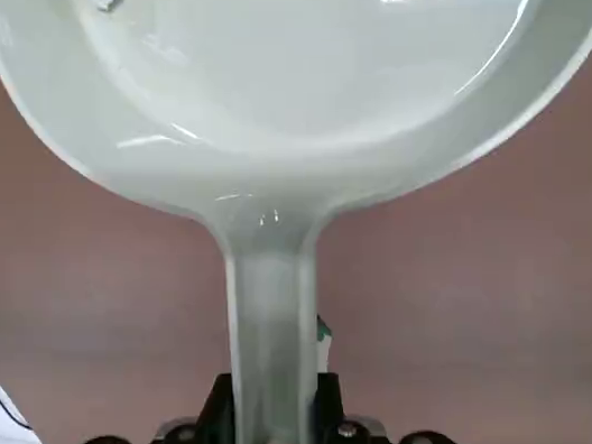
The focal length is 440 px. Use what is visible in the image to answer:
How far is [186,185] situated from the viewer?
16.7 cm

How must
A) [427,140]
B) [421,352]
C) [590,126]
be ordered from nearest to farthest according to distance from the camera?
[427,140]
[590,126]
[421,352]

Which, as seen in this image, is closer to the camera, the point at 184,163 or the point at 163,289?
the point at 184,163

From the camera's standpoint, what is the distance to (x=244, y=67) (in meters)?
0.20

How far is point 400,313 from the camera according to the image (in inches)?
18.96

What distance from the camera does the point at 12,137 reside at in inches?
18.12

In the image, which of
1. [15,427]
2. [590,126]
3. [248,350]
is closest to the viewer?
[248,350]

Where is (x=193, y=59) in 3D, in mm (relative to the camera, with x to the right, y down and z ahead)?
(-46, -73, 199)

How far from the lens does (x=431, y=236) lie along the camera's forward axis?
428 mm

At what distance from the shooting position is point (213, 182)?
6.88 inches

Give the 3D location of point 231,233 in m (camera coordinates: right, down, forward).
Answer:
(-0.022, 0.004, 0.147)

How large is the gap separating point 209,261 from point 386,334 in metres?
0.22

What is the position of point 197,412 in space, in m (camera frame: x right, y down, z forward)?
(-0.147, 0.285, 0.641)

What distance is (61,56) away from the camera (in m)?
0.18

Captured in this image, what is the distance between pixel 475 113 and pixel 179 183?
116 mm

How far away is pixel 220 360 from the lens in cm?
57.5

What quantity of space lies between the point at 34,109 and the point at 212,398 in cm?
11.7

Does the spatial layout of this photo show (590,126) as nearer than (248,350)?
No

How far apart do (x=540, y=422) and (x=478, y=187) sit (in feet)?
1.12

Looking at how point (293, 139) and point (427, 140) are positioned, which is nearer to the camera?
point (427, 140)

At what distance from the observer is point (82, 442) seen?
2.442 feet

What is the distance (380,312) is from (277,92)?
0.35 meters

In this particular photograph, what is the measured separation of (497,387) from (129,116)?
51.2cm
